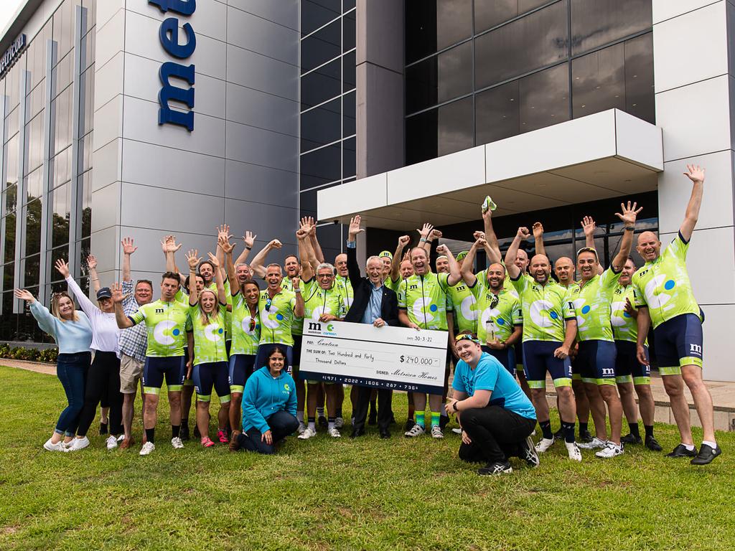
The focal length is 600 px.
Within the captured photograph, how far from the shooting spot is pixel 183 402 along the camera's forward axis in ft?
23.7

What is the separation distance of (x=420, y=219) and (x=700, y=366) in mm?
11125

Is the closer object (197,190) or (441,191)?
(441,191)

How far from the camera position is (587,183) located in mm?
12211

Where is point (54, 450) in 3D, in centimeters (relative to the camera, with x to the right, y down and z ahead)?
(-354, 198, 674)

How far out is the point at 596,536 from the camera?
3.88 meters

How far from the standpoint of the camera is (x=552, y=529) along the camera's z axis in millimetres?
3996

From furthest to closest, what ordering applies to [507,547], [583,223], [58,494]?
[583,223]
[58,494]
[507,547]

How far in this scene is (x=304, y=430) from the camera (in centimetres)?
714

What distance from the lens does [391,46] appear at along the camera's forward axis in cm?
1709

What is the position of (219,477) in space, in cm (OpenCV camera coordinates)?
(-134, 183, 542)

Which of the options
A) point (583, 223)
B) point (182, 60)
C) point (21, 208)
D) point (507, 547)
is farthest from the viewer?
point (21, 208)

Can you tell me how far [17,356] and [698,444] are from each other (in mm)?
24134

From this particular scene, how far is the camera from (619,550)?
367cm

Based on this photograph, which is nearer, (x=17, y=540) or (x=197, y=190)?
(x=17, y=540)

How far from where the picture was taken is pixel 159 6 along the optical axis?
1902 centimetres

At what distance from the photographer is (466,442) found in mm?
5648

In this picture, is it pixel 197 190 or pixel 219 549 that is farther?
pixel 197 190

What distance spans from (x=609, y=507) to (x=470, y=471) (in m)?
1.35

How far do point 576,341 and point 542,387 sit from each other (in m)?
0.59

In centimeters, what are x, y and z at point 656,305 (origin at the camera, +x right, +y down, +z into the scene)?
(270, 28, 558)

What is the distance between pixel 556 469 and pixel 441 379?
176 cm

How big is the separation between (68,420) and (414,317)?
4152 millimetres
